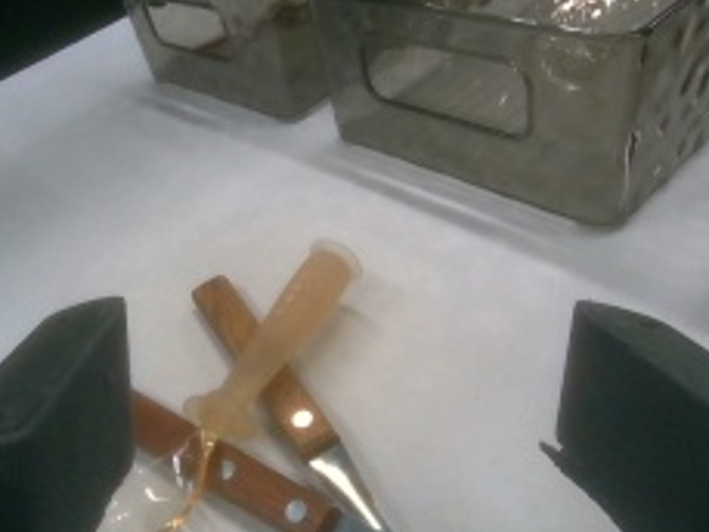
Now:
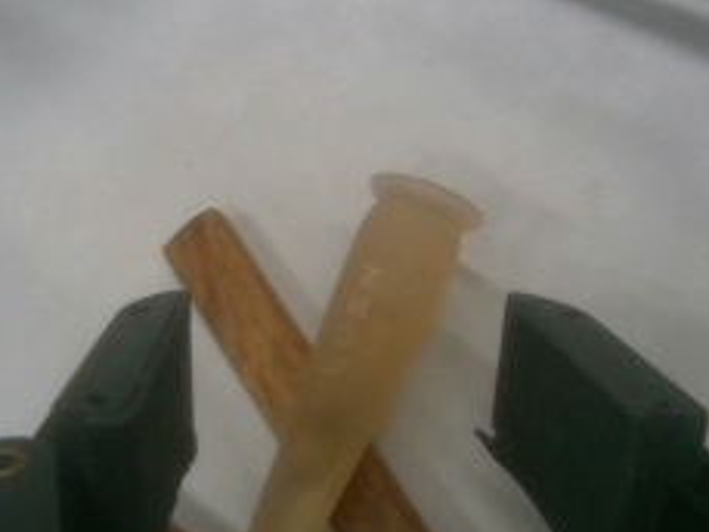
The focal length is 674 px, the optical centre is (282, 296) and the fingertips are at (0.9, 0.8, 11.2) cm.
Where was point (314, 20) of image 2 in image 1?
[294, 209]
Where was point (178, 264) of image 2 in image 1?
[199, 298]
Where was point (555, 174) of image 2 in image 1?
[406, 274]
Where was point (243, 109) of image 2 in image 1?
[247, 243]
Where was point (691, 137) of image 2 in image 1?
[469, 262]
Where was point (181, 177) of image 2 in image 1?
[205, 270]
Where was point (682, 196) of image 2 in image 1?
[463, 283]
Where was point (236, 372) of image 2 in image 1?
[223, 342]
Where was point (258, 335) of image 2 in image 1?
[239, 323]
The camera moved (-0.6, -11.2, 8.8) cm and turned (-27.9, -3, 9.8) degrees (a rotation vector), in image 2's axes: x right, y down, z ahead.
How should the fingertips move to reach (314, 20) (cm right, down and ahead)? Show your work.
Match in image 1: (294, 209)
Lens distortion: small
Corrected for the turn = (294, 209) rotated by (27.9, 3, -9.8) degrees = (285, -184)
Shift in y = -184 − 20 = -204 px
Pixels from centre = -184 − 296 = -480 px
Depth = (focal length × move down − pixels from centre × move ahead) / shift = (674 × (-11.2) − (-480) × 8.8) / (-204) = (-7548.8 − (-4224)) / (-204) = -3324.8 / (-204) = 16.3 cm
Right of the camera = (x − centre x) × depth / focal length = (314 − 282) × 16.3 / 674 = 0.8 cm
Down from the camera = (y − centre y) × depth / focal length = (20 − 296) × 16.3 / 674 = -6.7 cm
Offset = (right, down, depth) − fingertips = (0.8, -6.7, 16.3) − (0.9, 0.8, 11.2) = (-0.1, -7.5, 5.1) cm
Is that point where the fingertips would close? no
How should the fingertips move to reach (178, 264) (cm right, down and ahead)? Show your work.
Match in image 1: (199, 298)
Lens distortion: small
Corrected for the turn = (199, 298) rotated by (27.9, 3, -9.8) degrees = (198, -42)
Shift in y = -42 − 264 = -306 px
Pixels from centre = -42 − 296 = -338 px
Depth = (focal length × move down − pixels from centre × move ahead) / shift = (674 × (-11.2) − (-338) × 8.8) / (-306) = (-7548.8 − (-2974.4)) / (-306) = -4574.4 / (-306) = 14.9 cm
Right of the camera = (x − centre x) × depth / focal length = (178 − 282) × 14.9 / 674 = -2.3 cm
Down from the camera = (y − centre y) × depth / focal length = (264 − 296) × 14.9 / 674 = -0.7 cm
Offset = (right, down, depth) − fingertips = (-2.3, -0.7, 14.9) − (0.9, 0.8, 11.2) = (-3.2, -1.5, 3.7) cm
Is that point where the fingertips would close? no
